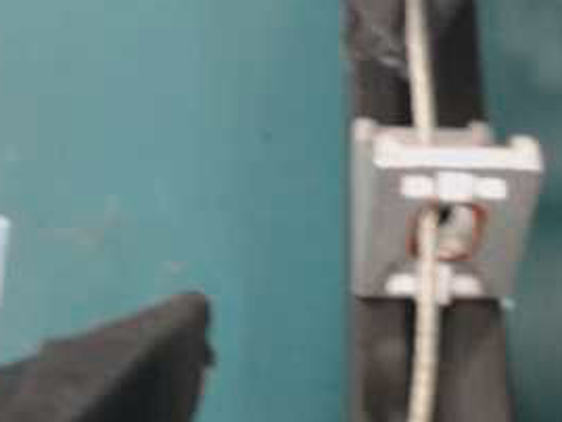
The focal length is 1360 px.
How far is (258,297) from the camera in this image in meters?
0.22

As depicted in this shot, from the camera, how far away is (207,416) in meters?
0.20

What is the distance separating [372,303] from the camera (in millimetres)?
174

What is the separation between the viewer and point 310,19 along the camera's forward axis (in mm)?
259

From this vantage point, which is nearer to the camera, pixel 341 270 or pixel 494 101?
pixel 341 270

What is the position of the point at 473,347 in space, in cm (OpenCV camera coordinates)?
(2.4, 1.7, 17.0)

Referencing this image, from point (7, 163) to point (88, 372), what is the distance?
0.427 feet

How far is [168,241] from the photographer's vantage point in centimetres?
22.5

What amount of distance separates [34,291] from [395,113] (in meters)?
0.07

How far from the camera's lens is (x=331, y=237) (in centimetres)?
22.7

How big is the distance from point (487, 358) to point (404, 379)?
0.44 inches

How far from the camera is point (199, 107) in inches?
9.59

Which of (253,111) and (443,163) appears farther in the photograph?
(253,111)

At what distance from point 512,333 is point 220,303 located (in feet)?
0.15

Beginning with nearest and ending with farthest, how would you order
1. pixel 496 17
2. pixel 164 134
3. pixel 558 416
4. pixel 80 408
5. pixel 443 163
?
1. pixel 80 408
2. pixel 443 163
3. pixel 558 416
4. pixel 164 134
5. pixel 496 17

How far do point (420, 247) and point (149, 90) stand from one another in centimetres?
9.3

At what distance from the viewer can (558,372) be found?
0.694 feet

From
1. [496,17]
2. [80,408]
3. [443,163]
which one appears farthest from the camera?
[496,17]

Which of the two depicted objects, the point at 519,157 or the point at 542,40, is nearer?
the point at 519,157

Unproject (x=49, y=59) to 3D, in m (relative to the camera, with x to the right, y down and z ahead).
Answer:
(-0.041, -0.027, 0.249)

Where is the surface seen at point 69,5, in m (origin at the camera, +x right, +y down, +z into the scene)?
(-0.039, -0.038, 0.258)

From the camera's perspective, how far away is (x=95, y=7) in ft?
0.85

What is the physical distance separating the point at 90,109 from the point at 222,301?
0.153 feet
